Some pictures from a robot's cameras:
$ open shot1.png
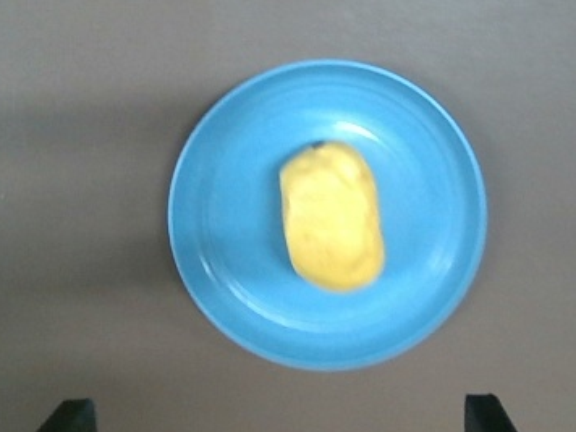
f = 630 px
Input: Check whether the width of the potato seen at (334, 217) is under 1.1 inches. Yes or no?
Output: No
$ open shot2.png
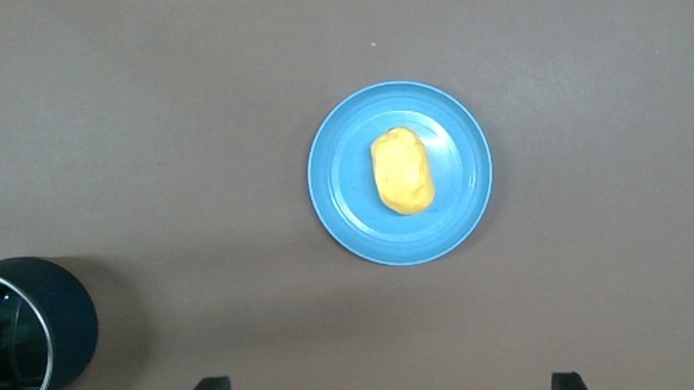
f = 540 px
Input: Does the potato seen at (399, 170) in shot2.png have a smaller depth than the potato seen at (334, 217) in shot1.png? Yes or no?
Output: No
